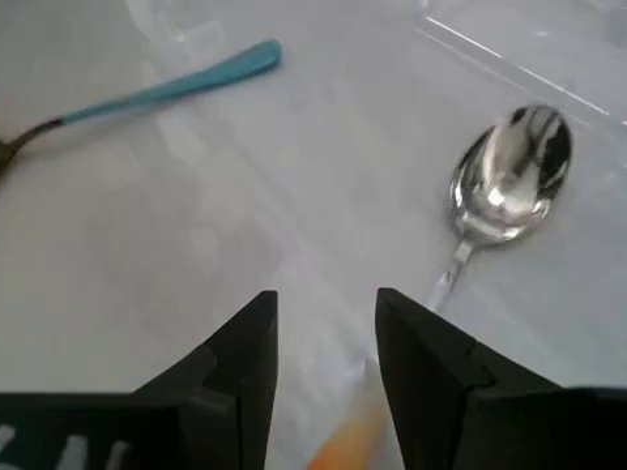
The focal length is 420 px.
1. what sideways move puts the gripper in line with the teal-handled spoon at (81, 116) in centimeters?
10.9 cm to the left.
2. Which side of the fingers is the silver spoon at (506, 176) on, and how far over in centimeters?
6.6 cm to the right.
3. From the tips of the fingers, how far forward along the approach axis is the teal-handled spoon at (81, 116) in centimeters?
12.1 cm.
